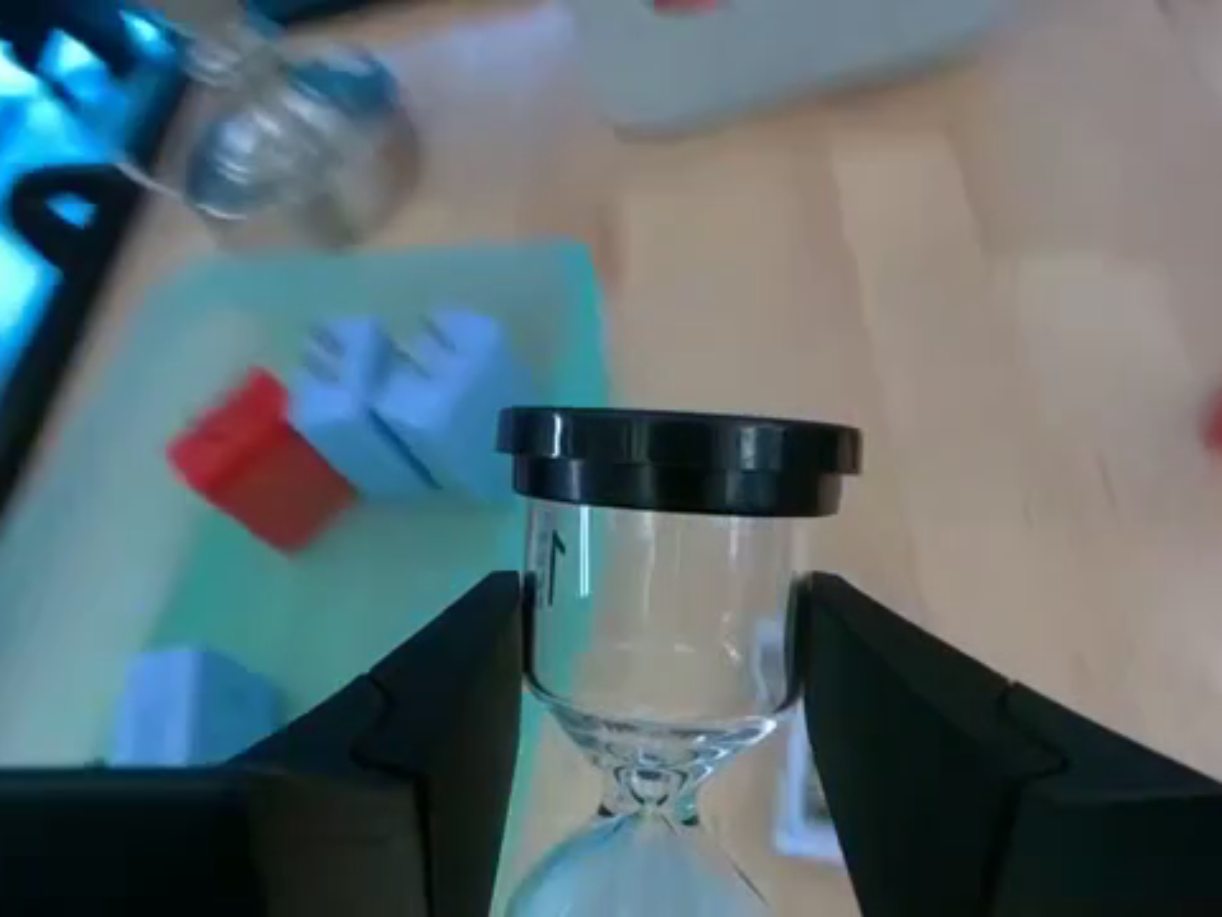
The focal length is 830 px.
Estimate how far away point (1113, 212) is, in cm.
30.0
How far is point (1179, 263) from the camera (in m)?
0.283
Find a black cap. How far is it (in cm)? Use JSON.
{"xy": [681, 459], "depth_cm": 8.6}
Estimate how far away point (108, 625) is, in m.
0.322
